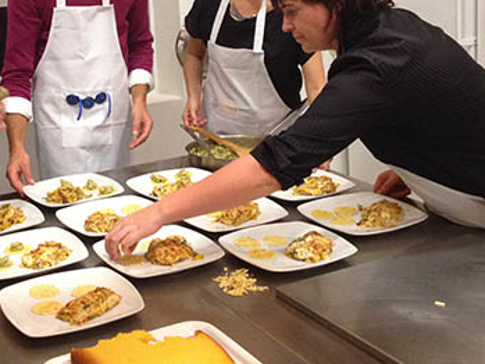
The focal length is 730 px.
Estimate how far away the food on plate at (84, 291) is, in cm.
157.9
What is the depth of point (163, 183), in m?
2.295
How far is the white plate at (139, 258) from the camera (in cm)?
173.0
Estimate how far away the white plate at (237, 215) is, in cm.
192.8
